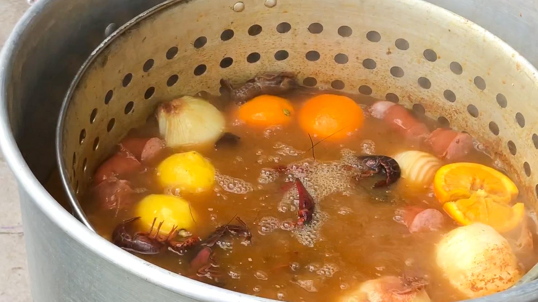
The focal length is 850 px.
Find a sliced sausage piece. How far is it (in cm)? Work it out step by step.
Pixel: (419, 218)
Edges: (396, 216), (444, 221)
Apparent size = √((444 − 396)² + (221 − 216)²) = 48 px
True size ≈ 4.7 cm
Depth = focal length × true size ÷ apparent size = 850 × 4.7 ÷ 48 = 83.2 cm
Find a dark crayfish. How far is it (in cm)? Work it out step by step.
Pixel: (149, 239)
Edges: (112, 236), (194, 244)
Apparent size = √((194 − 112)² + (244 − 236)²) = 82 px
True size ≈ 7.7 cm
Depth = focal length × true size ÷ apparent size = 850 × 7.7 ÷ 82 = 79.8 cm
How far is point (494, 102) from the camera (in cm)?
88.0
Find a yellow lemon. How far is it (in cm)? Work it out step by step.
Pixel: (186, 172)
Edges: (157, 169), (214, 175)
Apparent size = √((214 − 157)² + (175 − 169)²) = 57 px
True size ≈ 5.7 cm
Depth = focal length × true size ÷ apparent size = 850 × 5.7 ÷ 57 = 85.0 cm
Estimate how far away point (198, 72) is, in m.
0.933
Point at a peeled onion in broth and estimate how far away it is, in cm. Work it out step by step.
Pixel: (478, 260)
Edges: (439, 242), (518, 279)
Apparent size = √((518 − 439)² + (279 − 242)²) = 87 px
True size ≈ 8.0 cm
Depth = focal length × true size ÷ apparent size = 850 × 8.0 ÷ 87 = 78.2 cm
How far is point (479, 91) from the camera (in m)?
0.891
